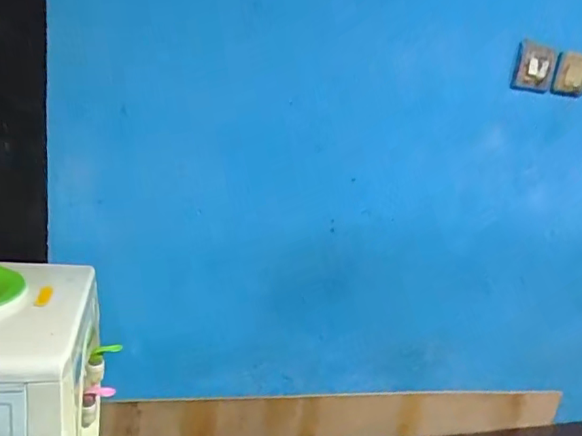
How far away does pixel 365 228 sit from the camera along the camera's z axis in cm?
109.1

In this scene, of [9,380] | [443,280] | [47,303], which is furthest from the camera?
[443,280]

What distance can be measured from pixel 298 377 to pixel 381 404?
0.709 feet

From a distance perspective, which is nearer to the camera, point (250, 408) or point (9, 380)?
point (9, 380)

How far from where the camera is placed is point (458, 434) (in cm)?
120.4

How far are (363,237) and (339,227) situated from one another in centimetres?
6.9

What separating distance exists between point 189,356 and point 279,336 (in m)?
0.182

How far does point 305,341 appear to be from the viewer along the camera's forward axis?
111.7 centimetres

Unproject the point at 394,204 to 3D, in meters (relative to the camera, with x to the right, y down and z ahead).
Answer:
(0.211, -0.028, 1.093)

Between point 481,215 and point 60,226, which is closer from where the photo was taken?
point 60,226

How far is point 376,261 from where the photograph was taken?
1.135 meters

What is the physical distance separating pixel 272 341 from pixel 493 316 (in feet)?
1.707

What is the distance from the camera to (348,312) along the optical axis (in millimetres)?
1139

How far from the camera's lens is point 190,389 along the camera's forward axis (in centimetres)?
107.2

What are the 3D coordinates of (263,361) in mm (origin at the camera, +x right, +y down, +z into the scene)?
(-56, 295, 1100)

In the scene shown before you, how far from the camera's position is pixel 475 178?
1120 mm

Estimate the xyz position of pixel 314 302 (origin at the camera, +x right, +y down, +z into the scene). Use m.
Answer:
(0.048, 0.173, 1.095)

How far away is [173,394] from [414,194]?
0.632 metres

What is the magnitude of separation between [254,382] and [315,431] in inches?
7.50

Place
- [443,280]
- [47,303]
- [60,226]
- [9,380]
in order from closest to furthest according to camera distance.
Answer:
[9,380] → [47,303] → [60,226] → [443,280]

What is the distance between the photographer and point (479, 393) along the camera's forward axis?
48.89 inches

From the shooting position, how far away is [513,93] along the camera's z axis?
1068 millimetres
